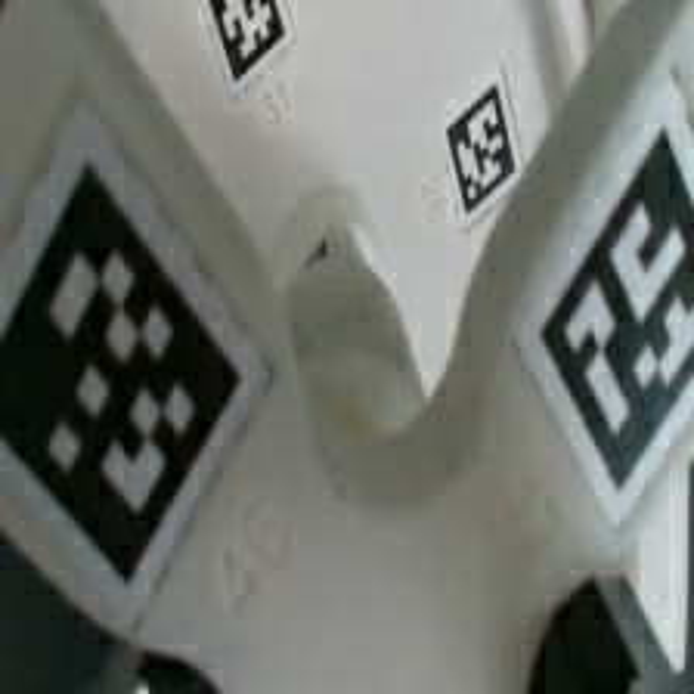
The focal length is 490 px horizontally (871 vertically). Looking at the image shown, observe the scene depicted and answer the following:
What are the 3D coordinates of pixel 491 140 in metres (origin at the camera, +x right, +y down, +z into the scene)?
(0.051, -0.042, 0.181)

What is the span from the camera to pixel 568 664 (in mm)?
71

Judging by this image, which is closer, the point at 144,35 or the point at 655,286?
the point at 655,286

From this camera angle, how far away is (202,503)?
0.200 feet

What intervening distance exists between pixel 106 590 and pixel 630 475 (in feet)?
0.23

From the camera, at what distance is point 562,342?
0.06 m

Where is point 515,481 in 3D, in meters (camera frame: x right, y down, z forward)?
(0.022, 0.011, 0.065)

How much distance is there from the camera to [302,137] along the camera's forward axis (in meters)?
0.18

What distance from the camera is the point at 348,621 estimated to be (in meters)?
0.07

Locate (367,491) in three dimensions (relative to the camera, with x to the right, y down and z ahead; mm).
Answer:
(2, 11, 66)

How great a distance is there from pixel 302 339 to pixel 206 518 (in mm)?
43

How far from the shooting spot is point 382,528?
6.5 cm

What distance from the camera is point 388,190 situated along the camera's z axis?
0.597 ft

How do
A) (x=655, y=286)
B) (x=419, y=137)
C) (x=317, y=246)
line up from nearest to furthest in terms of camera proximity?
1. (x=655, y=286)
2. (x=317, y=246)
3. (x=419, y=137)

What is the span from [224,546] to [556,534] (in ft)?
0.15

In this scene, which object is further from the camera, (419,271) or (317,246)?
(419,271)

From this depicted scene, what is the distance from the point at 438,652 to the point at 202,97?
0.14m

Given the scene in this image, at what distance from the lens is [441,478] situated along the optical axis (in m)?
0.07

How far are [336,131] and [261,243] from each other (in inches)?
1.41

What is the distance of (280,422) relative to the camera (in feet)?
0.20

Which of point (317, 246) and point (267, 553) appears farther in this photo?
point (317, 246)

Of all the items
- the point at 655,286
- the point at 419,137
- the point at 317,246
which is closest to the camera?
the point at 655,286
